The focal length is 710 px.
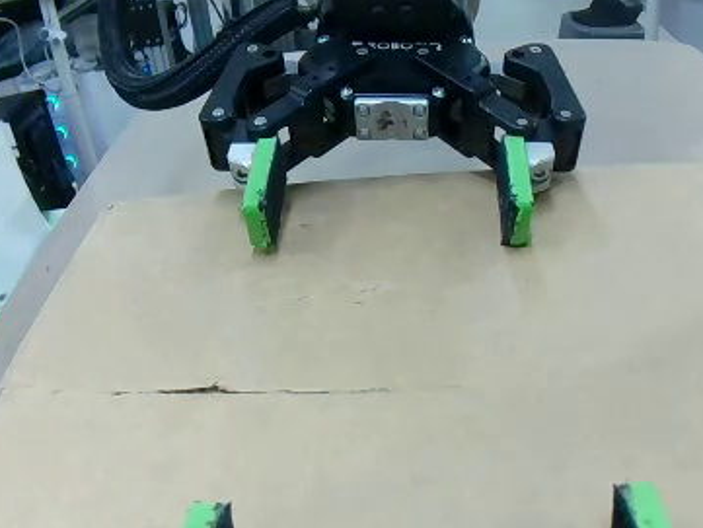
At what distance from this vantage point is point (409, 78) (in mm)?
333

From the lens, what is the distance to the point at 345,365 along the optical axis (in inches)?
7.74

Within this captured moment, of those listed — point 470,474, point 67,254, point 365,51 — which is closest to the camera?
point 470,474

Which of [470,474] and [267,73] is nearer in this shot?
[470,474]

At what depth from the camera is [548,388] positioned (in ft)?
0.588

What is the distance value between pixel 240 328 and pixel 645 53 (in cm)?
63.4

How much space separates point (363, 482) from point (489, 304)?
74 mm

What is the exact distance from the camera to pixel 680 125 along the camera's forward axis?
0.539 meters

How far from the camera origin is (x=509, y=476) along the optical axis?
157 mm

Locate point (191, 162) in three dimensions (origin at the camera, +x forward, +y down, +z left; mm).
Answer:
(559, -83, 130)

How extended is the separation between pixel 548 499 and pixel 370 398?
56 mm

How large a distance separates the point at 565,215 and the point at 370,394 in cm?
17.0

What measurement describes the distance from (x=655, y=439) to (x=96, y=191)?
0.485 m

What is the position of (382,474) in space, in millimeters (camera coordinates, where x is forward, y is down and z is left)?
(163, 50, -7)

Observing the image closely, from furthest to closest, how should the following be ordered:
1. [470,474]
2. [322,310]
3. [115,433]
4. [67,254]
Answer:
[67,254] > [322,310] > [115,433] > [470,474]

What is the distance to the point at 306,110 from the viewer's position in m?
0.330

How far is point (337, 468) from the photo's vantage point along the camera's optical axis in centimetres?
16.6

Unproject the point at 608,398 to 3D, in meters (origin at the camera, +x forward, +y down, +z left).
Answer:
(0.173, 0.035, -0.067)

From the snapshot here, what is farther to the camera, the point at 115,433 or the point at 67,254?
the point at 67,254

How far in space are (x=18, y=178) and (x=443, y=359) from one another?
1.926 feet

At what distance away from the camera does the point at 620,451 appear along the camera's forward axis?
157mm

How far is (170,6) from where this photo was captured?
6.769ft
